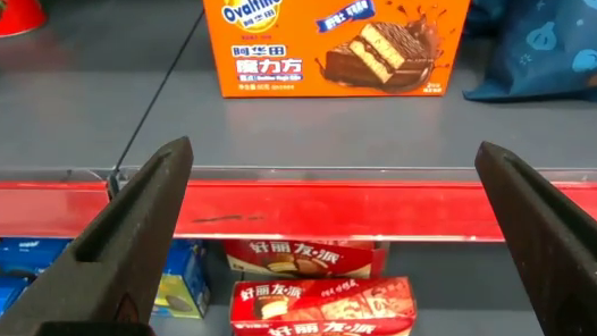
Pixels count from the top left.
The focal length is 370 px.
camera-nearest of the spot at [372, 251] and the spot at [277, 182]: the spot at [277, 182]
the spot at [464, 328]-the spot at [287, 326] closer to camera: the spot at [287, 326]
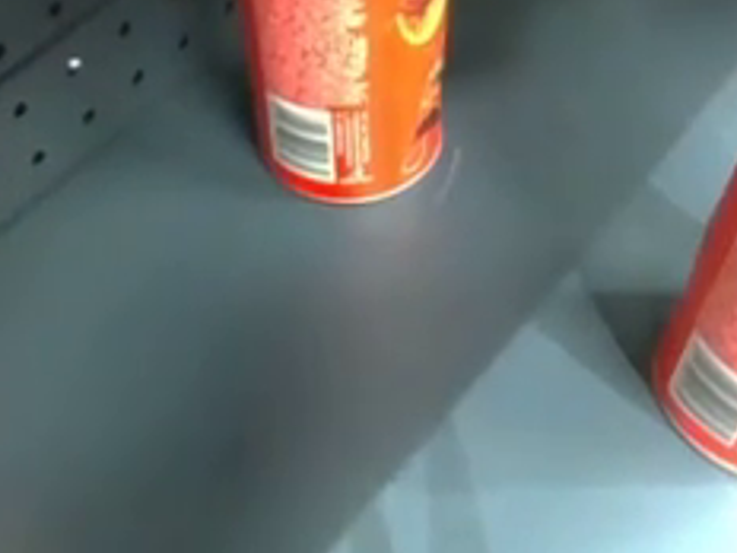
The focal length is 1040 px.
the spot at [370, 278]-the spot at [633, 538] closer to camera: the spot at [633, 538]
